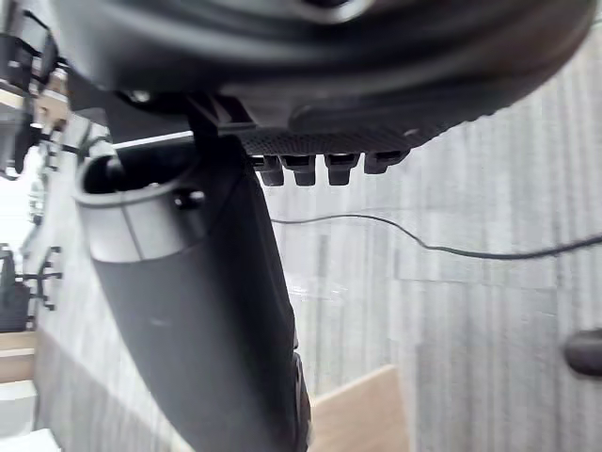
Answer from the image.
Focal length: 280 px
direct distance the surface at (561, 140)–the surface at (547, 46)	65.2 cm
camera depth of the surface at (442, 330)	59.8 cm
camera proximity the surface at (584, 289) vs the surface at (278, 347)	The surface at (278, 347)
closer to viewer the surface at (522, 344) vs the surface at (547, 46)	The surface at (547, 46)
